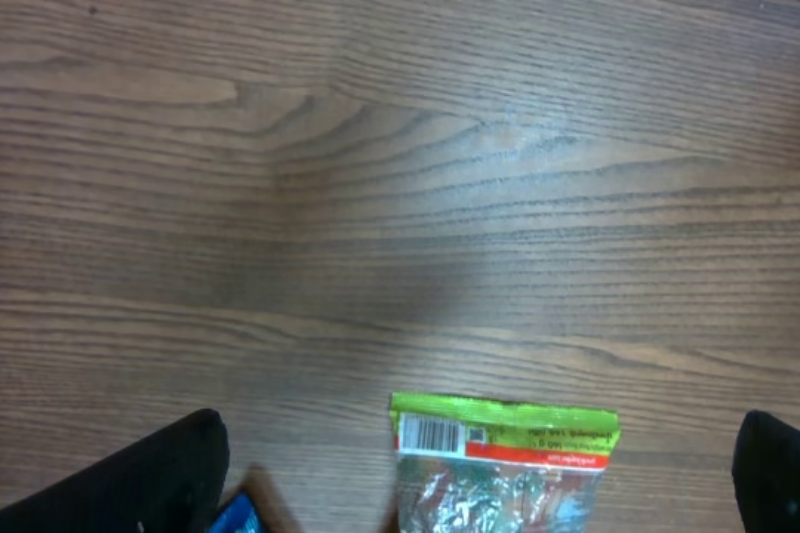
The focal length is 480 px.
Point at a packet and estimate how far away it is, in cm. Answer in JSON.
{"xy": [502, 461], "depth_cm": 27.3}
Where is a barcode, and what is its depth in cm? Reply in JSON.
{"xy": [430, 436], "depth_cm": 27.4}
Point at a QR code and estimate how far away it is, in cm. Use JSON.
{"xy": [476, 431], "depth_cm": 28.1}
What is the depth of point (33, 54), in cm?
23.7
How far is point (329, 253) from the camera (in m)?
0.271
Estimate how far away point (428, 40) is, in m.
0.259
